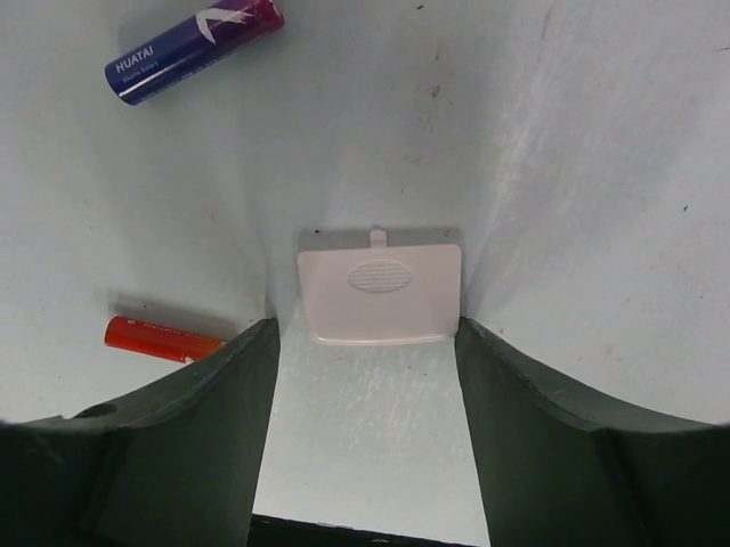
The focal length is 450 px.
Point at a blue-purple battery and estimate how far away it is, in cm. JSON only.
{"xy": [193, 49], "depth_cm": 10.1}
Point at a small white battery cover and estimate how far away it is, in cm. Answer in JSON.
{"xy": [379, 291], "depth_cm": 14.5}
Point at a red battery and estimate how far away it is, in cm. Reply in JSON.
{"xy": [160, 339], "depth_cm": 14.7}
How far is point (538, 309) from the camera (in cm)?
14.9
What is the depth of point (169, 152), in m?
0.122
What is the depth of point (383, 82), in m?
0.113
